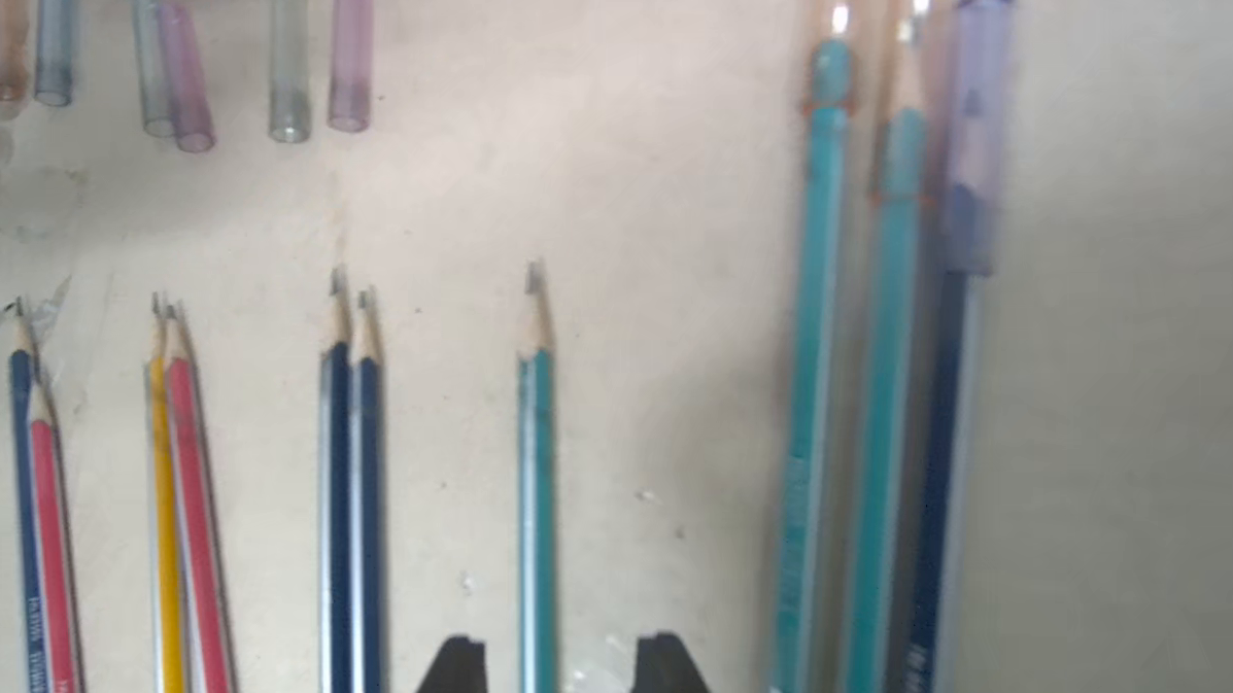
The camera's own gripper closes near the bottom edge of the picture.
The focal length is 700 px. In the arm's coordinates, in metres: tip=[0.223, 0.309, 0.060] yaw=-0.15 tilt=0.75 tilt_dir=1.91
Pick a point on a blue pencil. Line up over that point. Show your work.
Blue pencil: at (988, 8)
Where the gripper would land: (662, 611)
Gap right in the image: about 0.064 m
Gap up in the image: about 0.105 m
Image right, in the arm's axes = (cos(yaw), sin(yaw)) = (cos(-0.15), sin(-0.15)) = (0.989, -0.149)
Image up, in the arm's axes = (-sin(yaw), cos(yaw)) = (0.149, 0.989)
Move = gap right * image right + gap up * image up = 0.064 * (0.989, -0.149) + 0.105 * (0.149, 0.989) = (0.079, 0.094) m
Target = tip + move = (0.223, 0.309) + (0.079, 0.094) = (0.302, 0.403) m
Length of the move = sqrt(0.079^2 + 0.094^2) = 0.123 m
Lined up before moving (within 0.02 m)? 0.123 >= 0.02, so no
